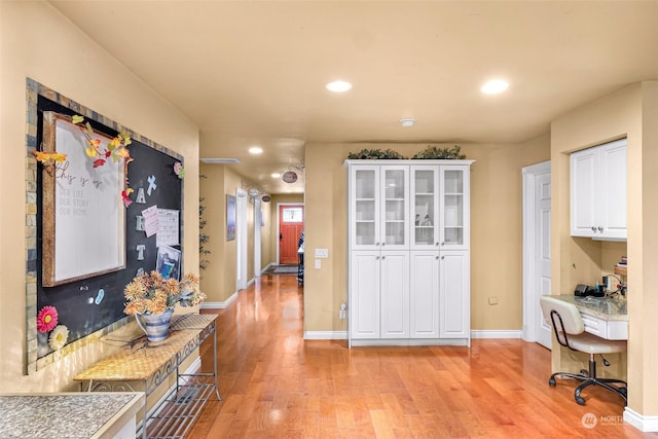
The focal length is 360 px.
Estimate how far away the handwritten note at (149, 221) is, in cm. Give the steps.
Edge pixels: (149, 207), (153, 235)
True size ≈ 20.8 cm
Size in pixels = √((153 − 149)² + (235 − 207)²) = 28 px
Depth = focal length × true size / size in pixels = 360 × 20.8 / 28 = 267.4 cm
